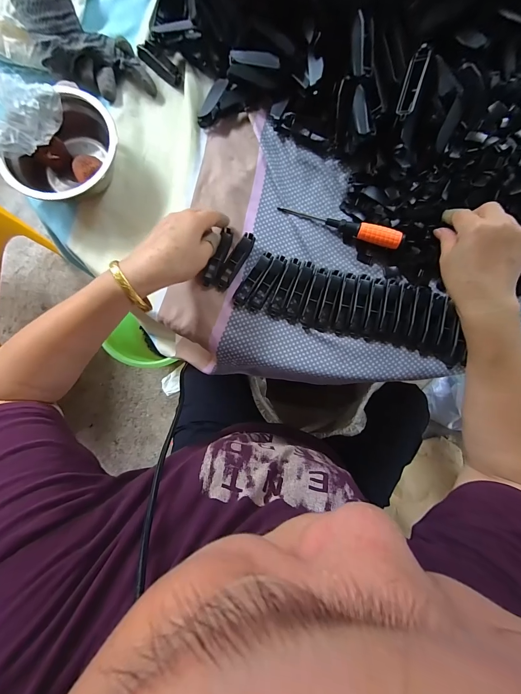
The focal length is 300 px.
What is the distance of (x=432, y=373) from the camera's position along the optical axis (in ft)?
1.21

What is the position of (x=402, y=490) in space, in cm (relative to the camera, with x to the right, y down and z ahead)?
(48.6, 49.0, 100.8)

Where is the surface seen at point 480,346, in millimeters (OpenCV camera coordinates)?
(222, 0, 297)

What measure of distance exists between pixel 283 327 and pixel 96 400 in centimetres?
105.1

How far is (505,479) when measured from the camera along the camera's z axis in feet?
1.01

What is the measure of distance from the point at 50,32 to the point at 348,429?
746mm

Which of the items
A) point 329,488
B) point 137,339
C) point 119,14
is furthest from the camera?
point 137,339

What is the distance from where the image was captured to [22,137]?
0.34 metres

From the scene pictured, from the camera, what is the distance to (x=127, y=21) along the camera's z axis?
417mm

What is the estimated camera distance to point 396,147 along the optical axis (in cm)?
35.6

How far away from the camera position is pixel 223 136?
393 mm

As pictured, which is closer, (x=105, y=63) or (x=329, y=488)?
(x=329, y=488)

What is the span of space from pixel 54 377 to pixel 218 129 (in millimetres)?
371

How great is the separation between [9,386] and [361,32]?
0.51 meters

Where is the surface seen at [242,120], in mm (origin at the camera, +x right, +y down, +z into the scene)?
(-25, -306, 399)

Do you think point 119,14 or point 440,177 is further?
point 119,14

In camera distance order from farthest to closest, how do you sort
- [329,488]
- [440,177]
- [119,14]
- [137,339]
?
1. [137,339]
2. [119,14]
3. [440,177]
4. [329,488]

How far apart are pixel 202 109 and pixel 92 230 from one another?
211mm

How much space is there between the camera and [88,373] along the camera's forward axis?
1.15 meters

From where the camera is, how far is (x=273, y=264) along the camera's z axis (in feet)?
1.19

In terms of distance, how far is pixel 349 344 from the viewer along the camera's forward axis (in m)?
0.37

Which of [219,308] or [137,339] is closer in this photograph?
[219,308]

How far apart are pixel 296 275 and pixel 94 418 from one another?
3.629 feet
